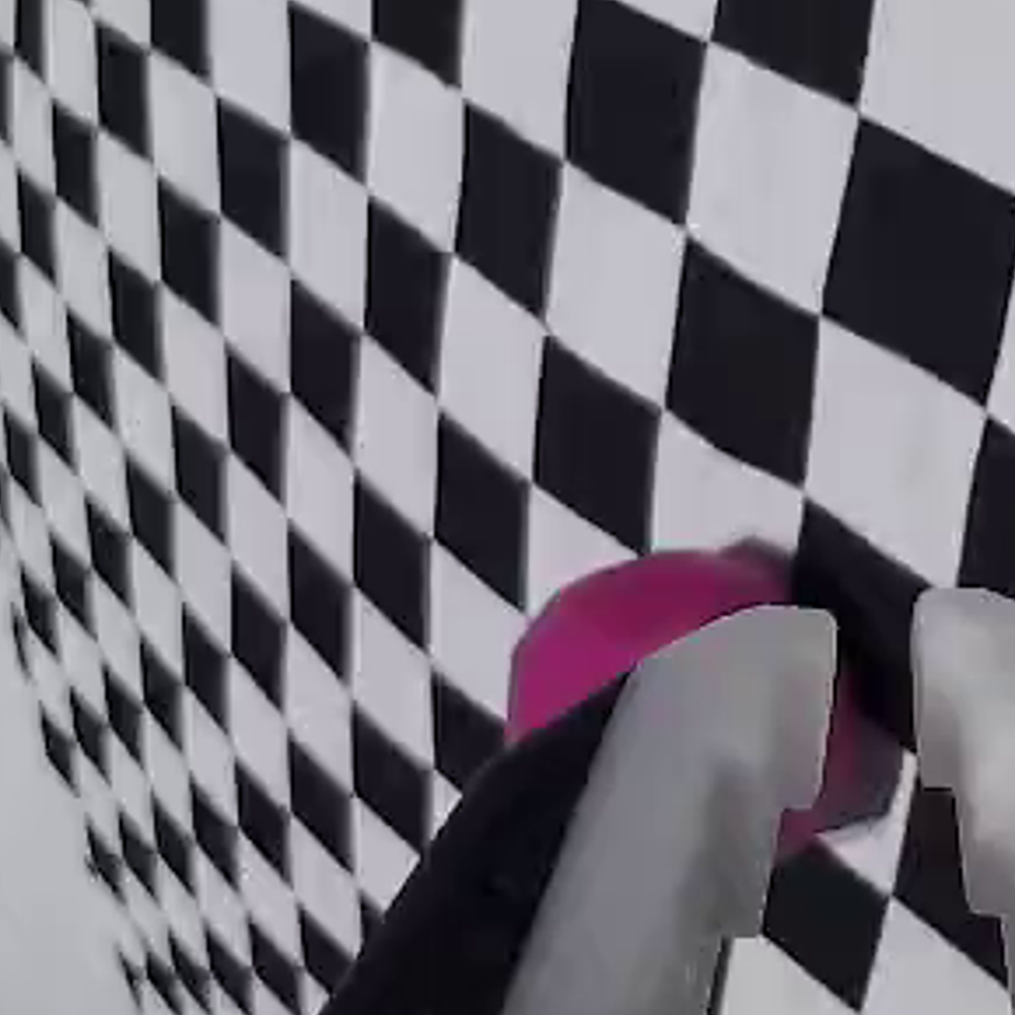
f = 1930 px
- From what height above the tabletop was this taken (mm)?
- approximately 119 millimetres
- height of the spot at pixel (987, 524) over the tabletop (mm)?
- approximately 0 millimetres
